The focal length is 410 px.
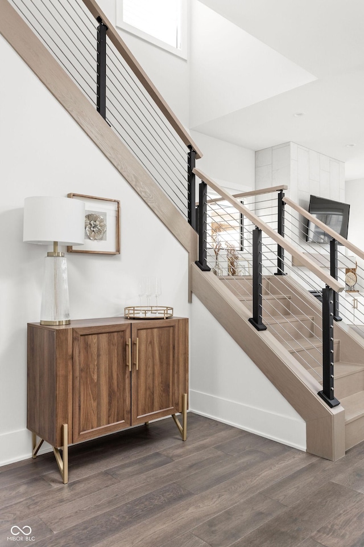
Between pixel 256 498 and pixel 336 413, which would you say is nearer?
pixel 256 498

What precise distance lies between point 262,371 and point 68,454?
1410 millimetres

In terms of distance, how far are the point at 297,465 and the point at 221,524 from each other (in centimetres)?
78

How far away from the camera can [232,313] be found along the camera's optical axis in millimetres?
3129

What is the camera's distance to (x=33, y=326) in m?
2.47

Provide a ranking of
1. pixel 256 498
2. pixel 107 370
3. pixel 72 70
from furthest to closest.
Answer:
pixel 72 70, pixel 107 370, pixel 256 498

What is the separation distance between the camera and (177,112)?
5262 mm

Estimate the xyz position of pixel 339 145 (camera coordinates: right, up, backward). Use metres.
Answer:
(2.40, 1.94, -6.23)

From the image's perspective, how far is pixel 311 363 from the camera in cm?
330

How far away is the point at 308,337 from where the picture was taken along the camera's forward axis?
3830 mm

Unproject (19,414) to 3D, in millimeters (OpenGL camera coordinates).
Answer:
(-999, -863, -2516)

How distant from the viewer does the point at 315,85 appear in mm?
4285

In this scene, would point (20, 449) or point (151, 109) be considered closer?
point (20, 449)

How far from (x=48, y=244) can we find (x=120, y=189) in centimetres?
72

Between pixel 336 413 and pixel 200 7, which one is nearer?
pixel 336 413

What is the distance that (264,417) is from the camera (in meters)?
2.90

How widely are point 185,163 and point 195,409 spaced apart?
3.18 metres

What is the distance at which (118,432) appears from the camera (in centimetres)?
303

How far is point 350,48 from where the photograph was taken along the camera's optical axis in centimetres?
360

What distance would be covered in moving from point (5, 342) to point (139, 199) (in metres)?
1.40

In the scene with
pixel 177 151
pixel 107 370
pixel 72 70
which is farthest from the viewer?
pixel 177 151

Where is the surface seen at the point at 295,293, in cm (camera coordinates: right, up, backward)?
(114, -20, -412)

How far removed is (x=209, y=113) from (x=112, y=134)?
8.81 ft
